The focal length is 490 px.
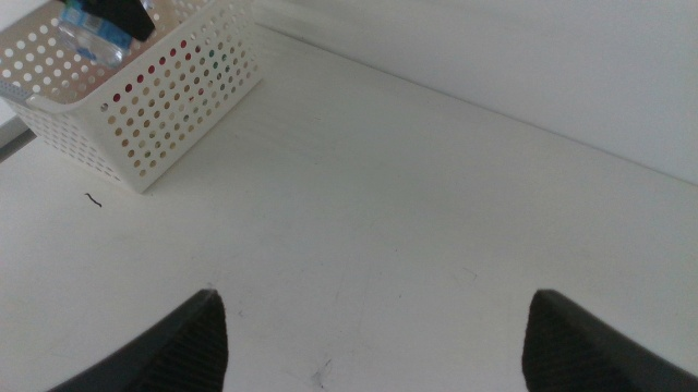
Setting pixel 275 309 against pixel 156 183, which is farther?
pixel 156 183

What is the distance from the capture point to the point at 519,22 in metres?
0.501

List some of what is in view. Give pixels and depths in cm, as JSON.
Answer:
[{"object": "bin", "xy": [163, 98], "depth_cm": 51.8}, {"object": "bottle", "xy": [93, 34], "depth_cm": 46.8}]

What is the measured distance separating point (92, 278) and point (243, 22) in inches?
13.00

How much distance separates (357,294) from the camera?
0.455 metres

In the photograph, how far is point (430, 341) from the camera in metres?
0.422

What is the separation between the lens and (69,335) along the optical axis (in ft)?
1.470

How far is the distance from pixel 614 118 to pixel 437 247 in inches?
9.08

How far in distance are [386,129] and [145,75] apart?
10.70 inches

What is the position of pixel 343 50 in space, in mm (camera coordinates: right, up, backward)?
(2, 206, -685)

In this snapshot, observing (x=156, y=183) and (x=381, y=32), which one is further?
(x=381, y=32)

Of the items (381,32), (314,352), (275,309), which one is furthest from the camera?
(381,32)

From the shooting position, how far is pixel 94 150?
48.9 cm

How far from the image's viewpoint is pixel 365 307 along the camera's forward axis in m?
0.446

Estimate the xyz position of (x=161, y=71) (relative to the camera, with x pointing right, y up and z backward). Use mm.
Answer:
(-182, 129, -501)

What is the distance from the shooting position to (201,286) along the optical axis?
47.1cm

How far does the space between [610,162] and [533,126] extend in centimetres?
9.1

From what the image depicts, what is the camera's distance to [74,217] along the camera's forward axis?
0.537 meters
